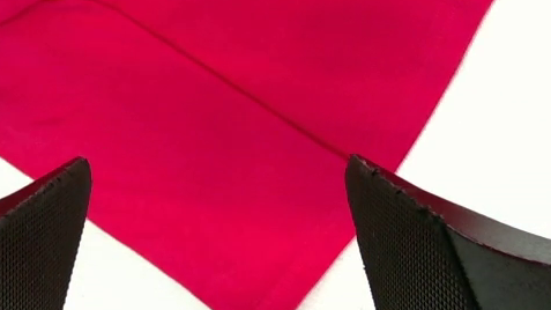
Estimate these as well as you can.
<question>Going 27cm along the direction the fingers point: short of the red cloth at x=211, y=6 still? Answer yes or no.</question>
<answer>no</answer>
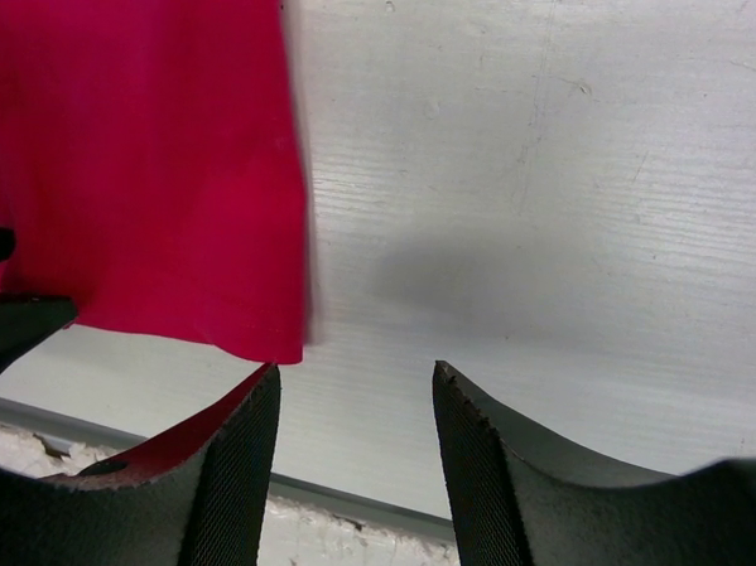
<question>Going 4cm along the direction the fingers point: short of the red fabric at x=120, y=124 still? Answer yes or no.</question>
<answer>yes</answer>
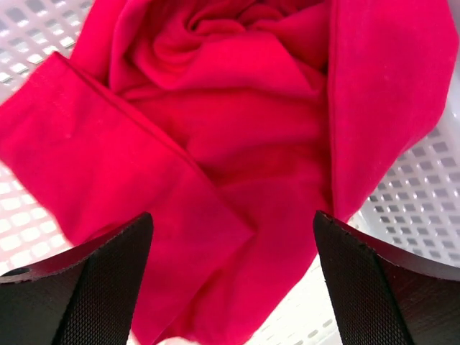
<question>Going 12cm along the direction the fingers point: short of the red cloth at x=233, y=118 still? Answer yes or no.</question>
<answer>no</answer>
